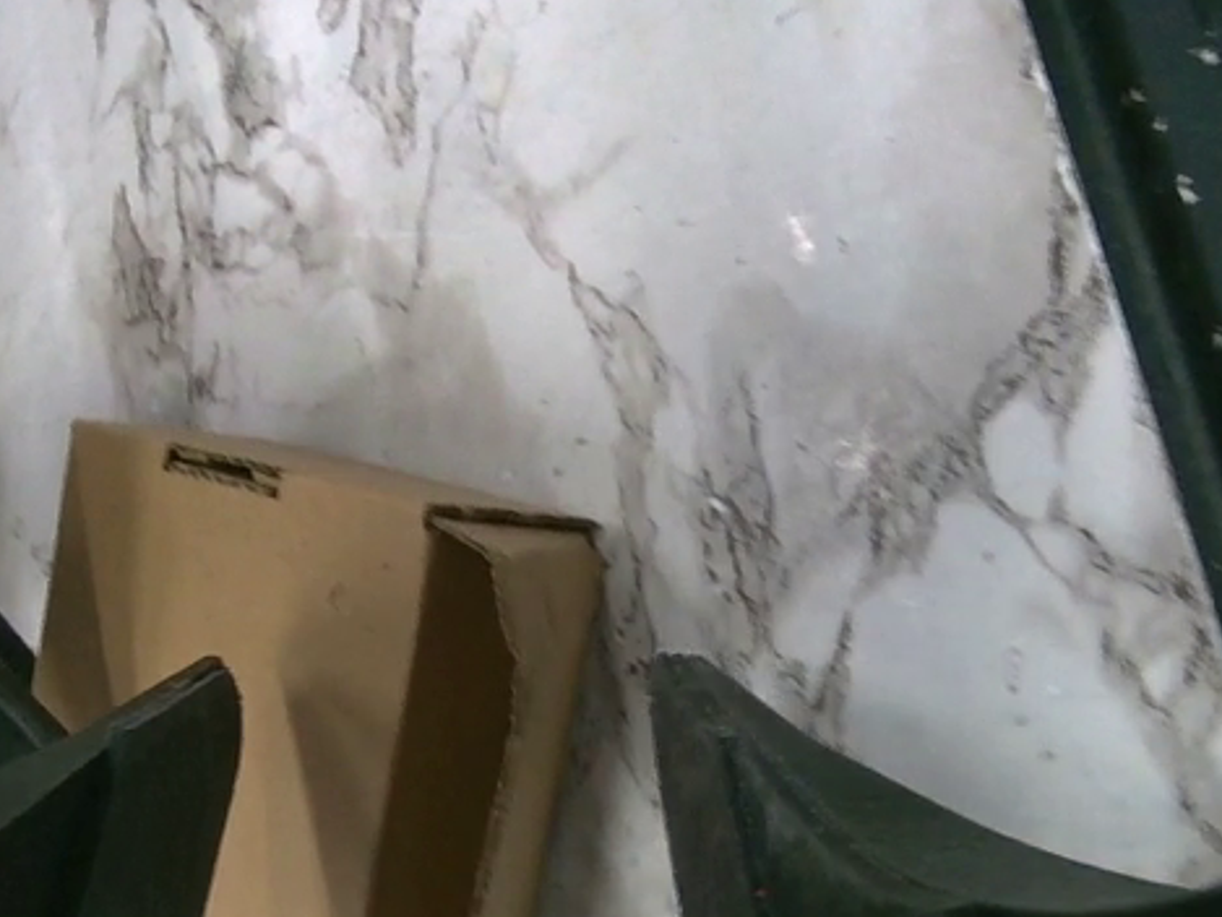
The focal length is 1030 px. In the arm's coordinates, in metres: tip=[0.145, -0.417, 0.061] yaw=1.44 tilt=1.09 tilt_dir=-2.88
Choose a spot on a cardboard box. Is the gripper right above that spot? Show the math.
Cardboard box: at (394, 618)
Spot straight below the gripper: (444, 679)
Offset right in the picture: about -0.003 m
Offset up in the picture: about 0.009 m
Picture right, in the arm's axes = (cos(yaw), sin(yaw)) = (cos(1.44), sin(1.44)) = (0.130, 0.991)
Picture up, in the arm's axes = (-sin(yaw), cos(yaw)) = (-0.991, 0.130)
Move = offset right * picture right + offset up * picture up = -0.003 * (0.130, 0.991) + 0.009 * (-0.991, 0.130) = (-0.009, -0.002) m
Goal = tip + move = (0.145, -0.417) + (-0.009, -0.002) = (0.136, -0.419) m
Distance to move = sqrt((-0.009)^2 + (-0.002)^2) = 0.009 m
Lined up (within 0.02 m)? 0.009 < 0.02, so yes
